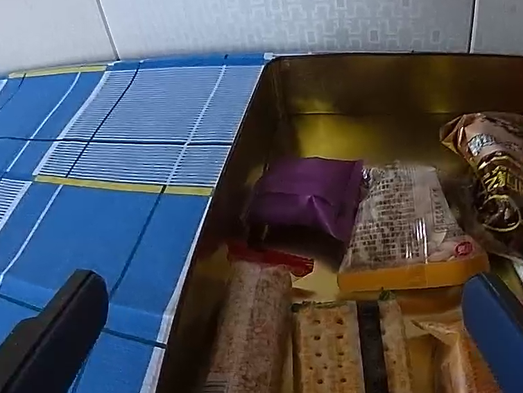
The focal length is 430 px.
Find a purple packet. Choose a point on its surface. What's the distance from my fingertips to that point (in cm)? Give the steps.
Where the fingertips would meet: at (283, 257), depth ≈ 13.1 cm
Purple packet: at (315, 194), depth ≈ 21.9 cm
Ahead = object depth − fingertip depth = 21.9 − 13.1 = 8.8 cm
Right of the fingertips ≈ 1.6 cm
Down from the fingertips ≈ -1.0 cm
Total distance = √(ahead² + right² + down²) = √(8.8² + 1.6² + (-1.0)²) = 9.0 cm
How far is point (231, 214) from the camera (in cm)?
22.0
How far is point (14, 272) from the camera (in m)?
0.24
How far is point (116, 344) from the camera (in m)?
0.20
